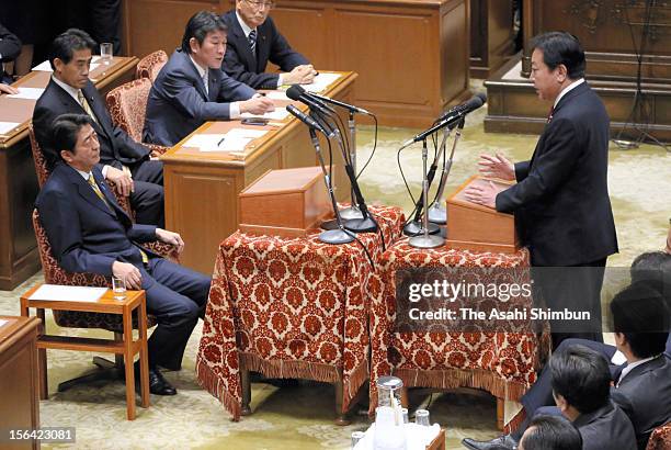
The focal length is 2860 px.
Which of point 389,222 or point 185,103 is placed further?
point 185,103

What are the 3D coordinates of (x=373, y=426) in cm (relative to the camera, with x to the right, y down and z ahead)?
(13, 68, 970)

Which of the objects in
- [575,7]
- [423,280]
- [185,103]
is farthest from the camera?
[575,7]

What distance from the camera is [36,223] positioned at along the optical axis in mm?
12398

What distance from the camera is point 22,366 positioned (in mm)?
10359

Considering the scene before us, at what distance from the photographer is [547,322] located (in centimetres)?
1185

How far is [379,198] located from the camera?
57.3ft

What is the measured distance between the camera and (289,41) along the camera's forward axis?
2036 cm

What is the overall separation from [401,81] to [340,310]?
28.4ft

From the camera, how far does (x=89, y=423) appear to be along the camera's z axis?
12109mm

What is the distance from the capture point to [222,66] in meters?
16.4

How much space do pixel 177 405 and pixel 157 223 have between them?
2544 mm

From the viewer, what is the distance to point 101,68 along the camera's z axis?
680 inches

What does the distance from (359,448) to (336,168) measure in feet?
24.7

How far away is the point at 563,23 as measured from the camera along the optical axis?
1986cm

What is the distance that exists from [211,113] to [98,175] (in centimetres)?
236

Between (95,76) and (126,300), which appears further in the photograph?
(95,76)

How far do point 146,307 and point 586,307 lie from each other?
191 cm

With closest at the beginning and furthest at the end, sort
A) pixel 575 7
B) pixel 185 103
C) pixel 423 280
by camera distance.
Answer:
pixel 423 280 → pixel 185 103 → pixel 575 7

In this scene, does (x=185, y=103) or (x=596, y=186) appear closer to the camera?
(x=596, y=186)

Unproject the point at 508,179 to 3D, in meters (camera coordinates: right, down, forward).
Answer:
(0.73, -0.19, 12.13)

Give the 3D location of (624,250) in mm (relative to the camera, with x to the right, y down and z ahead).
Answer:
(1566, 140, 15516)

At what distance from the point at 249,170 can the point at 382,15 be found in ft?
19.6
